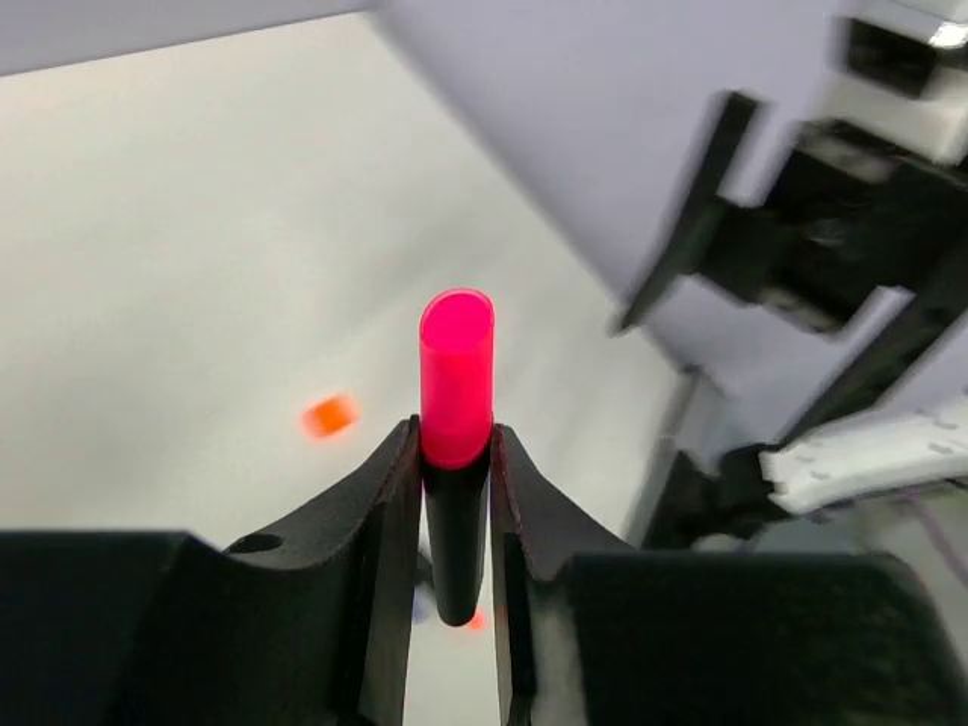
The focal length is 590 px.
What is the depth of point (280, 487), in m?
0.458
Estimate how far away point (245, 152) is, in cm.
57.7
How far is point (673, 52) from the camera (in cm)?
71.8
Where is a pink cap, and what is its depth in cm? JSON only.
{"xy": [459, 316], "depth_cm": 12.6}
